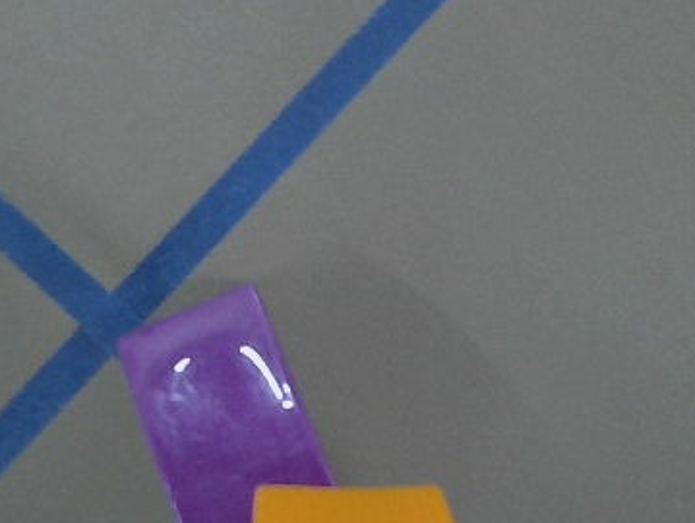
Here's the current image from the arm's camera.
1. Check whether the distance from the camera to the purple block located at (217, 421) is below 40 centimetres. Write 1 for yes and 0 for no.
1
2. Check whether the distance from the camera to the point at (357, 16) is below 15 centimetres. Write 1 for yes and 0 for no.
0
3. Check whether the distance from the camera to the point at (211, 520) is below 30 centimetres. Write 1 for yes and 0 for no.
1
